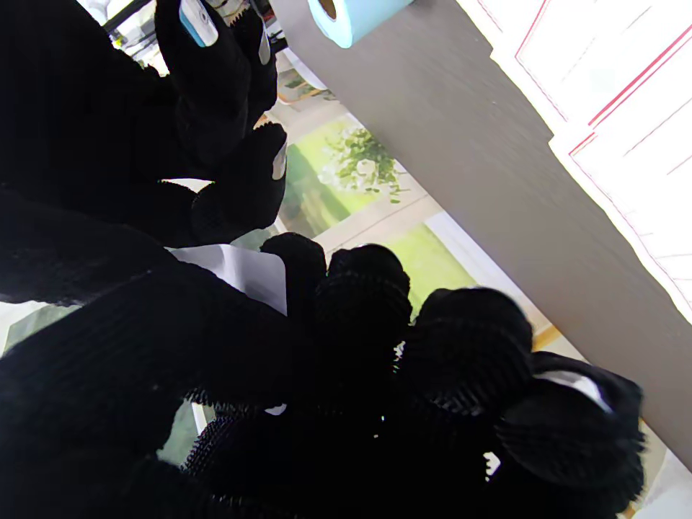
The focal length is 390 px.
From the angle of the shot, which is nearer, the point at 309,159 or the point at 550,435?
the point at 550,435

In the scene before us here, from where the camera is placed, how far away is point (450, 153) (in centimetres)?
46.0

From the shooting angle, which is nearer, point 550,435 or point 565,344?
point 550,435

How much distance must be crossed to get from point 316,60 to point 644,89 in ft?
2.280

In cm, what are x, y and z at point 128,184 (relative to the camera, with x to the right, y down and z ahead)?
(-7.4, -2.6, 12.8)

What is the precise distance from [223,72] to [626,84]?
0.497ft

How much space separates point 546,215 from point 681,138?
19.9 cm

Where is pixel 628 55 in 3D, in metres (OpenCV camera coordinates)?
(0.105, -0.076, 0.161)

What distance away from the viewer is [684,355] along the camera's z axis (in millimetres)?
295

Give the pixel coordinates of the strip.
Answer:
[244,270]

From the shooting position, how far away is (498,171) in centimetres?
38.4

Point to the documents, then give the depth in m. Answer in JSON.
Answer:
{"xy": [682, 144], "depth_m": 0.160}

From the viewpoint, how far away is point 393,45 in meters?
0.427

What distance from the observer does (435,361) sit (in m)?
0.073

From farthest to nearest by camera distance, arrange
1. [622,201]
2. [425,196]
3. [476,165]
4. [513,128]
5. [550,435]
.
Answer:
[425,196] → [476,165] → [513,128] → [622,201] → [550,435]

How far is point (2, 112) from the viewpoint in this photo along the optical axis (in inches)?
3.62

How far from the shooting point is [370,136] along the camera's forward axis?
0.703m

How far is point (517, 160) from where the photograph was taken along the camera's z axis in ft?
1.131

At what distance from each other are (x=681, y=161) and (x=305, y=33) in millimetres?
702
